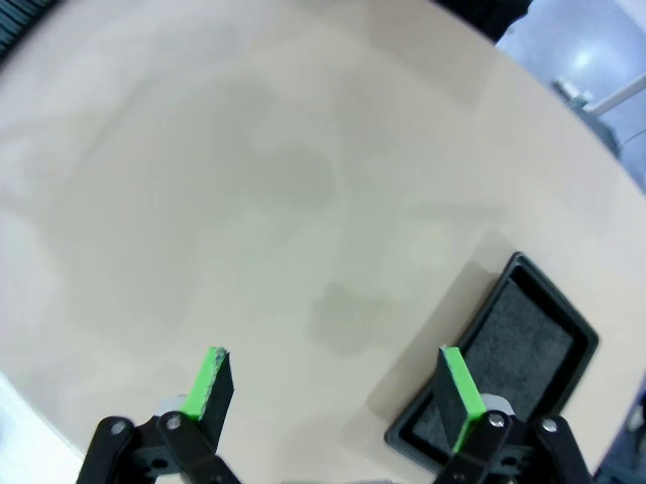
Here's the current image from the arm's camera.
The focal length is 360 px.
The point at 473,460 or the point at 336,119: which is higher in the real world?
The point at 473,460.

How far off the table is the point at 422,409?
0.019 m.

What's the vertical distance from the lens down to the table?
0.288 m.

